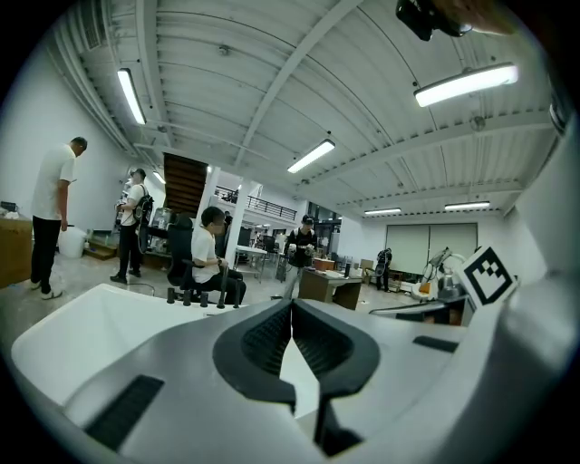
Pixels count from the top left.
[INFO] pixel of the fittings: [204, 299]
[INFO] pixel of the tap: Not in view.
